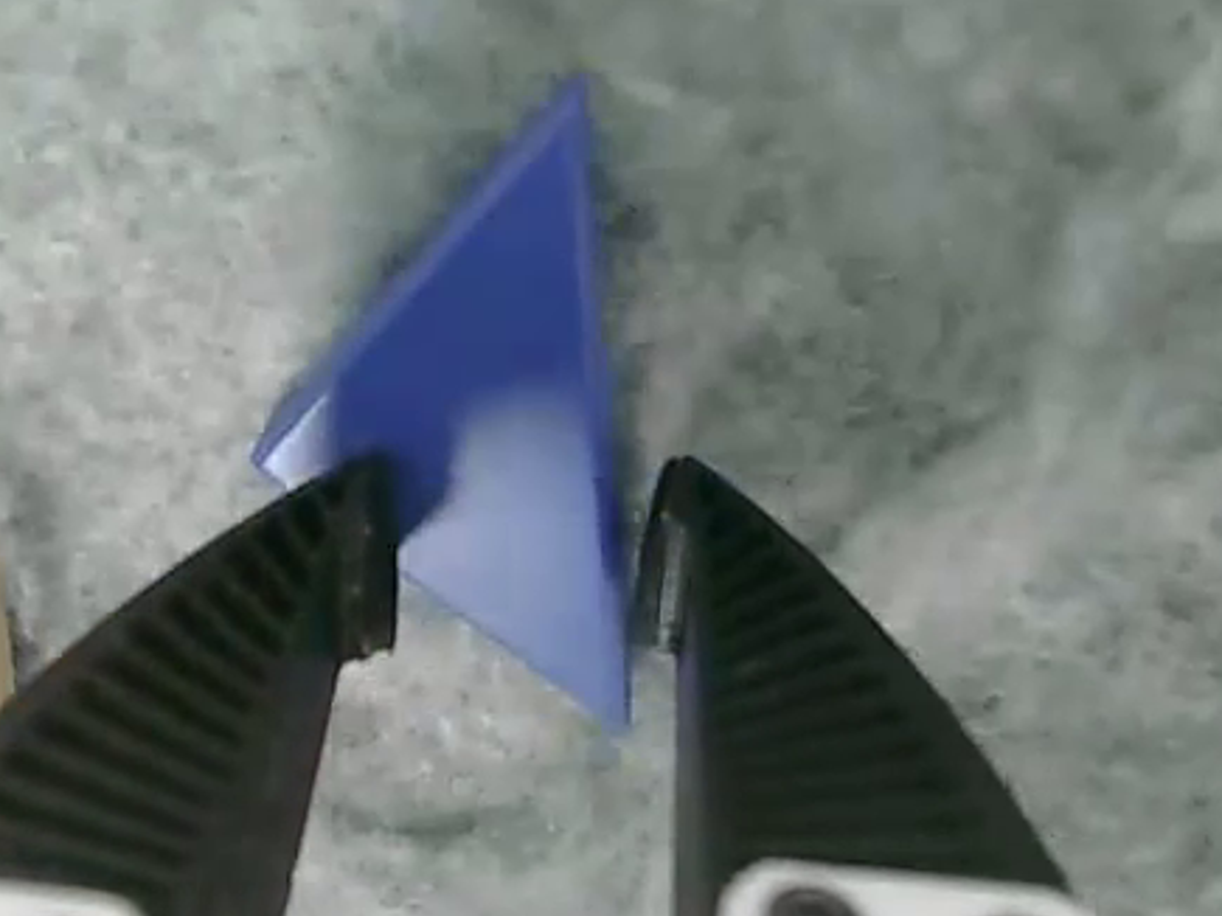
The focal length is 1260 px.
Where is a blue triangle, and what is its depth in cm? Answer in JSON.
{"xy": [509, 366], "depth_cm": 11.3}
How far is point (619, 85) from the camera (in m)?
0.113
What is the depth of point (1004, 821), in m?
0.084
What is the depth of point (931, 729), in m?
0.092
